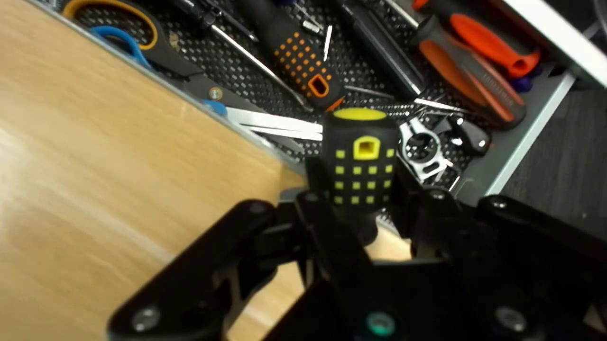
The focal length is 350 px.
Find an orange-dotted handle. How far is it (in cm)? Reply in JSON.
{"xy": [296, 55], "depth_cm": 32.9}
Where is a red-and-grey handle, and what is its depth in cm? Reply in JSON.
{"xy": [473, 80], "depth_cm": 32.7}
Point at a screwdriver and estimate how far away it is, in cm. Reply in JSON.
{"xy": [361, 160], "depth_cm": 14.7}
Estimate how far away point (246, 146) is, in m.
0.175
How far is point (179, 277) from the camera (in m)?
0.087
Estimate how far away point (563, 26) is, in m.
0.291
